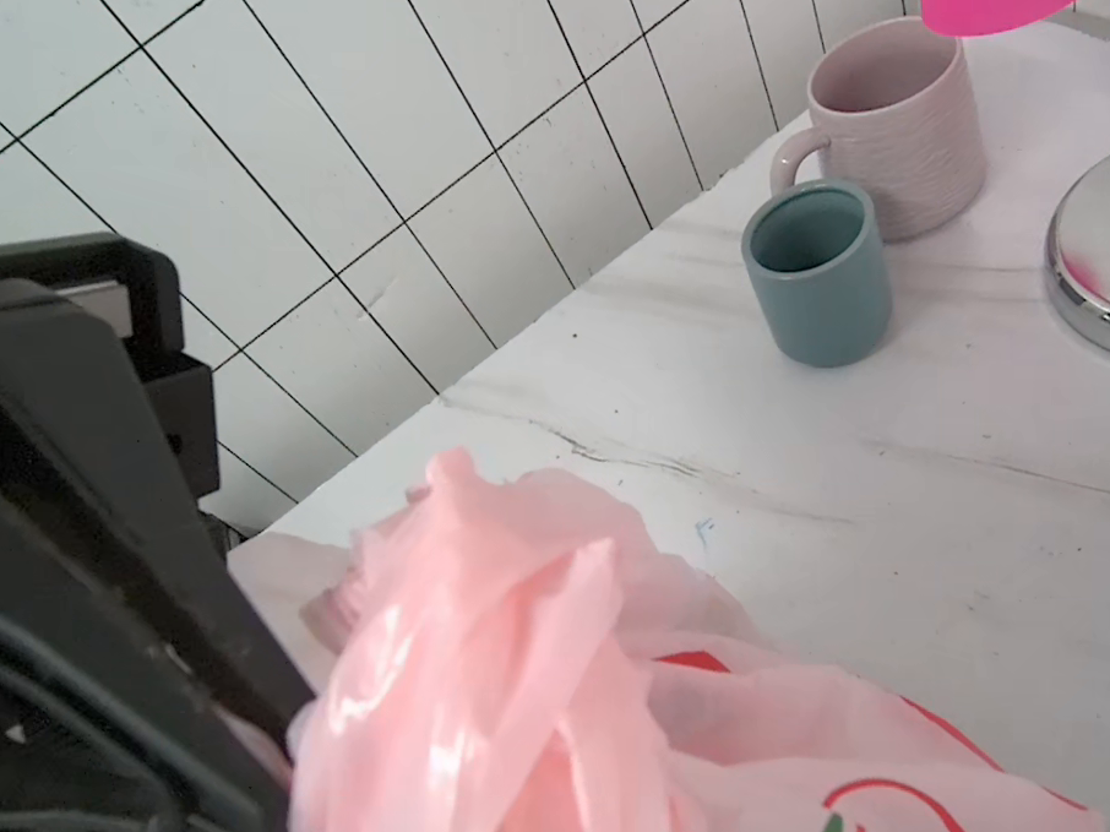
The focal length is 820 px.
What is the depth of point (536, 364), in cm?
59.0
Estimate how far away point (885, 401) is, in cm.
46.1
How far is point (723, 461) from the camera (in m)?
0.480
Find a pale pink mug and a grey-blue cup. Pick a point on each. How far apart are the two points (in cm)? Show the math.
Pale pink mug: pixel (899, 148), depth ≈ 47.5 cm
Grey-blue cup: pixel (785, 250), depth ≈ 48.2 cm
Offset in the image plane ≈ 8.4 cm
Depth offset = 48.2 − 47.5 = 0.7 cm
Straight-line distance = √(offset in the image plane² + depth offset²) = √(8.4² + 0.7²) = 8.4 cm
